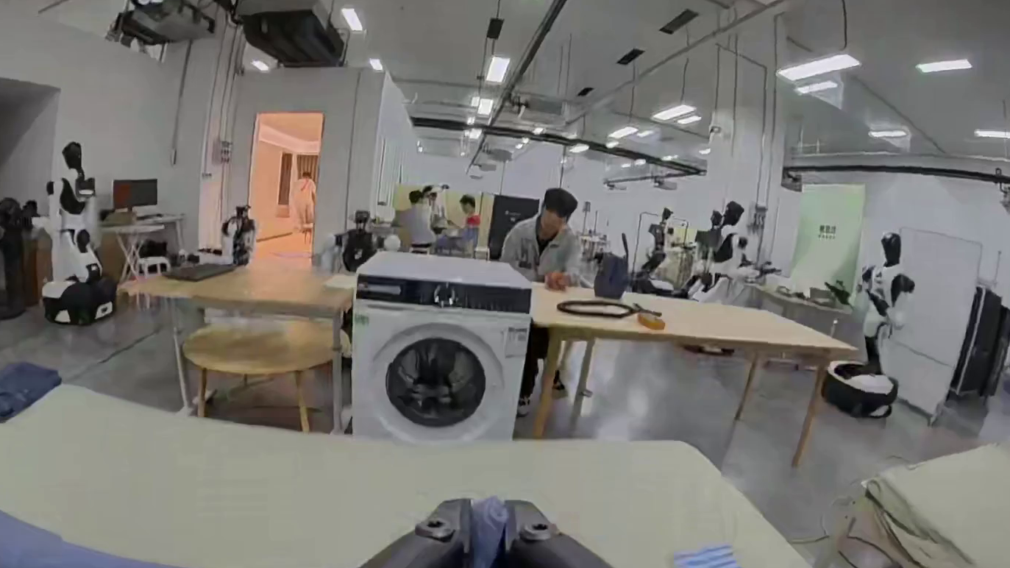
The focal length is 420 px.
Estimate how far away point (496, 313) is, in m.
1.356
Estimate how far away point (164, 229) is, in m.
4.295
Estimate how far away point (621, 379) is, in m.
3.135
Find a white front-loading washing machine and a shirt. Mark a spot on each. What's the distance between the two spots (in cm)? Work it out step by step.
White front-loading washing machine: pixel (438, 324), depth ≈ 134.3 cm
Shirt: pixel (521, 250), depth ≈ 247.0 cm
Gap in the image plane ≈ 57.4 cm
Depth gap = 247.0 − 134.3 = 112.7 cm
Distance = √(gap in the image plane² + depth gap²) = √(57.4² + 112.7²) = 126.5 cm
